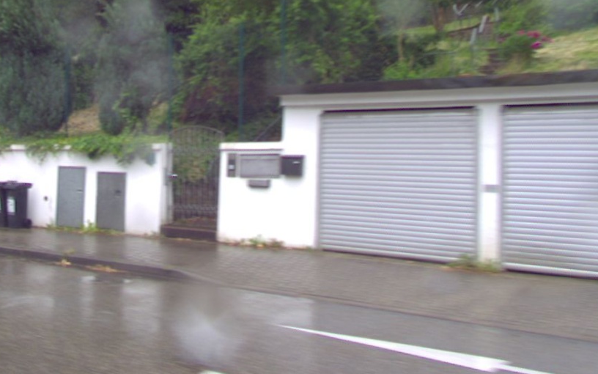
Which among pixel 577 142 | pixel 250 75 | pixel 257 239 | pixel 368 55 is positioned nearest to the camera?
pixel 577 142

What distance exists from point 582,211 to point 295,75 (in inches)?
365

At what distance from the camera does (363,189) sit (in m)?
11.5

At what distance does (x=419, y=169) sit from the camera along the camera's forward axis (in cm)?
1105

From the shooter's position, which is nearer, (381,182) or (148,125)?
(381,182)

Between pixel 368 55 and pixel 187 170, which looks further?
pixel 368 55

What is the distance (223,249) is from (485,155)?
438 cm

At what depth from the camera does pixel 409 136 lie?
11099 millimetres

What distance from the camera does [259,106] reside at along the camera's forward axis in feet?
55.9

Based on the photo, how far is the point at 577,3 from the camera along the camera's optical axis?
22.5 m

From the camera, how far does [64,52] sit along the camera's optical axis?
1502cm

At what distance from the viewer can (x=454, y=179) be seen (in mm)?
10819

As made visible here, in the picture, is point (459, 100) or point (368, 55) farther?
point (368, 55)

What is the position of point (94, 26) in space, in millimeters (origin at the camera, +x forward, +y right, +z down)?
(21682, -6247, -4817)

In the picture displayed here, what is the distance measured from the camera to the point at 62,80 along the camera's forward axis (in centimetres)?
1482

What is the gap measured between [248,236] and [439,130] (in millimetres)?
3492

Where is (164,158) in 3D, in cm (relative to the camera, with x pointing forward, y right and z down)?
(1318, -245, -50)

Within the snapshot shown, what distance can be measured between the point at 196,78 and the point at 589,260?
357 inches

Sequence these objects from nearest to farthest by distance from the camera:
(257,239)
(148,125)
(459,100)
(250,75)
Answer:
(459,100) < (257,239) < (148,125) < (250,75)

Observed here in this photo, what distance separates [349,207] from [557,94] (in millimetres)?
3217

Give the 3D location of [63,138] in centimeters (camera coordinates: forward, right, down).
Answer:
(1474, -492, -97)

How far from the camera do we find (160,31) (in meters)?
14.0

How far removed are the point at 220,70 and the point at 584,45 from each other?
8.68 metres
